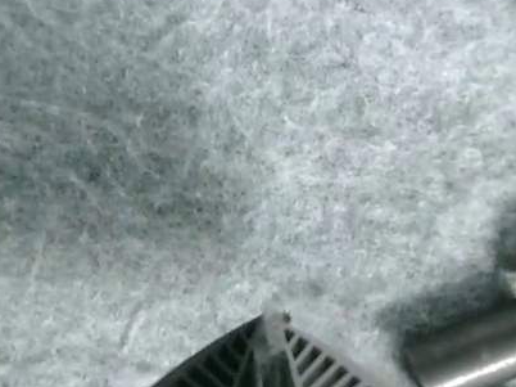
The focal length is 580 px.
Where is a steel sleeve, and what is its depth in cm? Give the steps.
Pixel: (484, 354)
Opposite edges: (467, 317), (494, 384)
Apparent span = √((494 − 467)² + (384 − 317)²) = 72 px
Real span ≈ 1.7 cm
Distance = focal length × real span ÷ apparent span = 580 × 1.7 ÷ 72 = 13.7 cm
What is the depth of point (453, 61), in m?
0.145
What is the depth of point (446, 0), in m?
0.143
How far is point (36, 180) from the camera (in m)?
0.146
